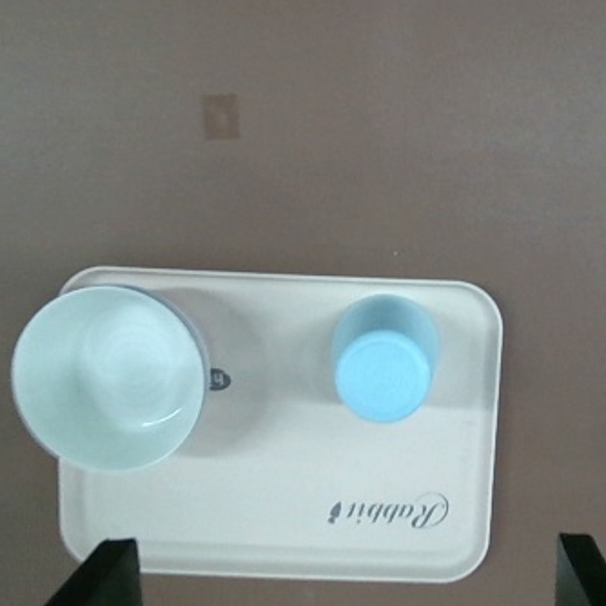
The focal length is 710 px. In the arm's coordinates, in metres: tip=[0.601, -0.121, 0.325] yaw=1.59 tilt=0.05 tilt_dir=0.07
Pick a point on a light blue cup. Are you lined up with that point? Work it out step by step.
Light blue cup: pixel (383, 338)
Where the gripper would land: (377, 331)
Gap right in the image ≈ 0.004 m
Gap up in the image ≈ -0.003 m
Image right, in the arm's axes = (cos(yaw), sin(yaw)) = (cos(1.59), sin(1.59)) = (-0.019, 1.000)
Image up, in the arm's axes = (-sin(yaw), cos(yaw)) = (-1.000, -0.019)
Move = gap right · image right + gap up · image up = 0.004 · (-0.019, 1.000) + (-0.003) · (-1.000, -0.019) = (0.003, 0.004) m
Goal = tip + move = (0.601, -0.121) + (0.003, 0.004) = (0.604, -0.117) m
Length of the move = √(0.003² + 0.004²) = 0.005 m
Lined up (within 0.02 m)? 0.005 < 0.02, so yes
